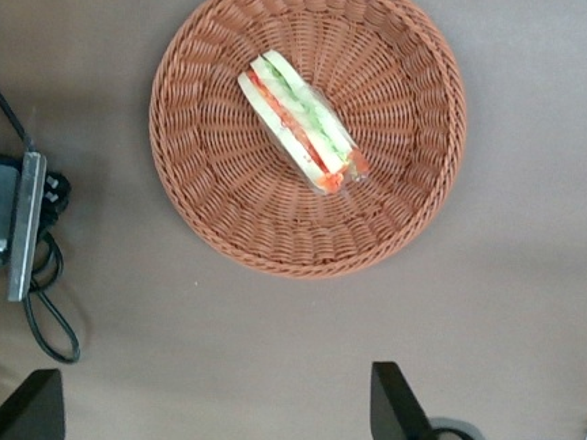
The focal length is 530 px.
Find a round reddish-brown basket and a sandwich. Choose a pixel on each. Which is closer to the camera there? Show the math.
Round reddish-brown basket: pixel (199, 197), depth: about 52.8 cm
Sandwich: pixel (299, 121), depth: about 44.5 cm
Comparison: 44.5 < 52.8
Closer: sandwich
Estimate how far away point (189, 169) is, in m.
0.526
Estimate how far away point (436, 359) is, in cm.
61.1
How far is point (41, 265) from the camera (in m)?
0.586
